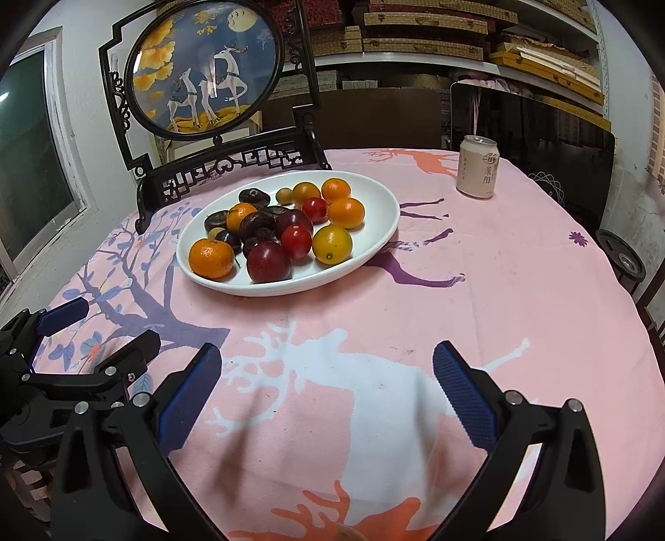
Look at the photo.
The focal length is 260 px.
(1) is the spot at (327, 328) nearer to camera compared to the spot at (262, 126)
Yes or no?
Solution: yes
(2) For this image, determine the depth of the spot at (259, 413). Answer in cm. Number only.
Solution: 14.7
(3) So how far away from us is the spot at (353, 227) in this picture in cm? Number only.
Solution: 27.6
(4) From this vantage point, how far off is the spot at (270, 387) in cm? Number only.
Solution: 16.2
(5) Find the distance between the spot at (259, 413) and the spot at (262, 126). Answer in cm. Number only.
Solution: 124.5
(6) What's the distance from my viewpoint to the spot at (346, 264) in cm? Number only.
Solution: 19.5
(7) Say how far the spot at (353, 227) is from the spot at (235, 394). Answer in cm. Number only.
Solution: 20.3
